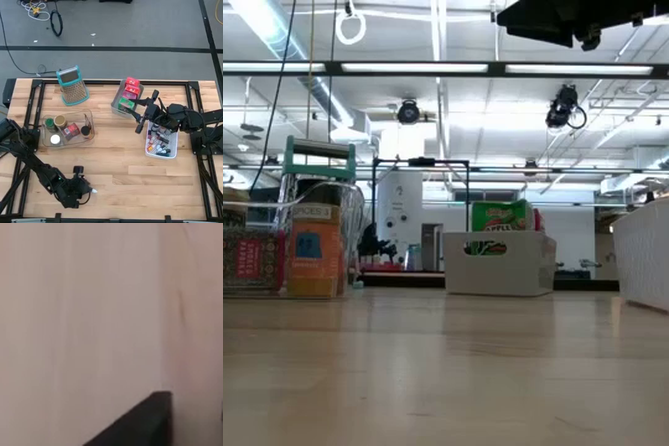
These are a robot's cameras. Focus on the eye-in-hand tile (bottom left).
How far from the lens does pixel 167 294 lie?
0.116 metres

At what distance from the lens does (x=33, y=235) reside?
128 millimetres

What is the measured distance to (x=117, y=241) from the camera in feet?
0.402

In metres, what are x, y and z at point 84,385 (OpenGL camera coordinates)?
(-0.006, -0.012, -0.114)

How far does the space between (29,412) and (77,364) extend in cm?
1.5

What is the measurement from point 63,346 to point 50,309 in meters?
0.010

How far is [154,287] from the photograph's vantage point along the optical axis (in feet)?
0.383

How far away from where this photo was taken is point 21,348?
0.121 m

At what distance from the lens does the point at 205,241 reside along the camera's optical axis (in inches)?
4.61

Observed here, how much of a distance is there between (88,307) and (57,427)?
0.029 m

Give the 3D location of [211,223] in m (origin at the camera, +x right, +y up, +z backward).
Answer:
(0.025, 0.028, -0.118)

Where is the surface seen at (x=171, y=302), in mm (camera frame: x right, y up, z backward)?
(14, 7, -115)

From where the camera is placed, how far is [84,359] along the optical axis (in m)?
0.116

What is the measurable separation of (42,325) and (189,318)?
0.116 feet

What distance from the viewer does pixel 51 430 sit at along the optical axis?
0.113m

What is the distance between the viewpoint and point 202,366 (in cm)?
10.9
